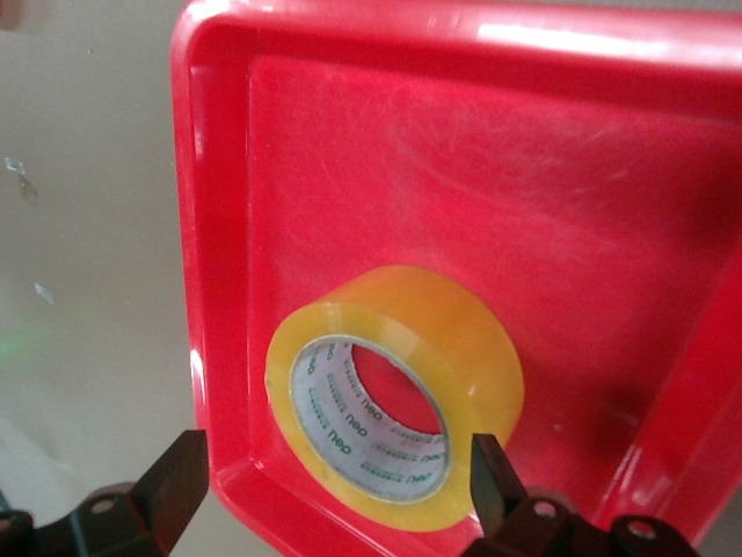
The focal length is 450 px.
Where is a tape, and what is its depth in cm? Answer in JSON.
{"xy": [464, 335], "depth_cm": 17.7}
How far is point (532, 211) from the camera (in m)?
0.173
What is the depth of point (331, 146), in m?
0.213
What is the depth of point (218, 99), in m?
0.221
